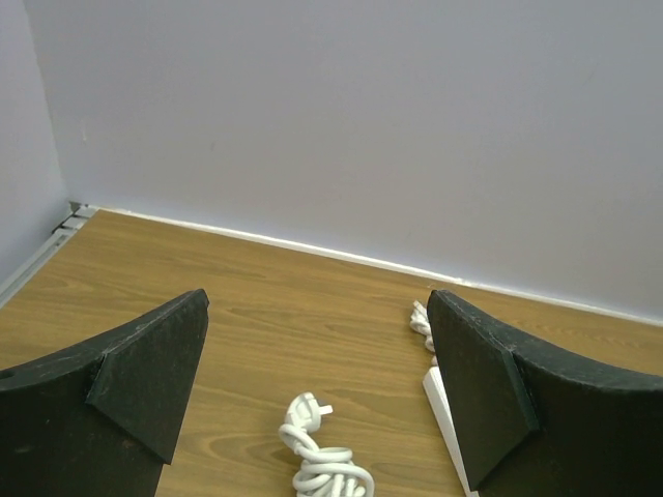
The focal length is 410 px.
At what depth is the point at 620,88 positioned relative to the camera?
0.474m

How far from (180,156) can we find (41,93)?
0.180 metres

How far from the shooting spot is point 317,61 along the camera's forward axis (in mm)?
475

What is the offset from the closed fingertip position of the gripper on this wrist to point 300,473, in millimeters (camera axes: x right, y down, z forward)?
(-22, 168, 188)

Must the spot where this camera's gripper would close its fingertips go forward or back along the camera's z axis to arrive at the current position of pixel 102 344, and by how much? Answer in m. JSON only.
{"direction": "back", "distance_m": 0.055}

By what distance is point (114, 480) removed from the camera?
0.088m

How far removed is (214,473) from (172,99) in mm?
433

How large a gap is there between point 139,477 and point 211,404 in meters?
0.320

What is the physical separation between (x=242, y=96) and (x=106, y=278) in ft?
0.920

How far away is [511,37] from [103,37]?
0.470 meters

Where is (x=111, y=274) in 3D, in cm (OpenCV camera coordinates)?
(-27.6, 2.6, 49.8)

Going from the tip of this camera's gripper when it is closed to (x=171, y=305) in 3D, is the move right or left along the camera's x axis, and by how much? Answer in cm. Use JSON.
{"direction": "left", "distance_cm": 4.4}

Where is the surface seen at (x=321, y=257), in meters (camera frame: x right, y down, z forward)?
(-0.019, 0.005, 0.618)

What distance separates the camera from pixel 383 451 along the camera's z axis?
15.65 inches

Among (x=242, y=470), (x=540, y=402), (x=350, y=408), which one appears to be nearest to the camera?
(x=540, y=402)

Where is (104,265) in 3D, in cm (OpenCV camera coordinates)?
(-29.1, 1.4, 50.8)

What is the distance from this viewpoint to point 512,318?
0.602 m

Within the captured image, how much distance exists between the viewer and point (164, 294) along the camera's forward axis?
0.493m

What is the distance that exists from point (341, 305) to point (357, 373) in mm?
106

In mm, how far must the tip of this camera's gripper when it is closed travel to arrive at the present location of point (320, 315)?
378

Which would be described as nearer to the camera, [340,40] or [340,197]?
[340,40]

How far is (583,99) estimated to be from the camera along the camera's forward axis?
0.484 meters

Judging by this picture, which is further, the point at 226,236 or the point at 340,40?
the point at 226,236

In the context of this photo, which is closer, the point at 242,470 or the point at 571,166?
the point at 242,470

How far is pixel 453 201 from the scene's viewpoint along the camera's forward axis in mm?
579

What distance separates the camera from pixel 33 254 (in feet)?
1.716

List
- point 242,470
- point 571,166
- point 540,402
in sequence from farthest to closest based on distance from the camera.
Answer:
point 571,166
point 242,470
point 540,402
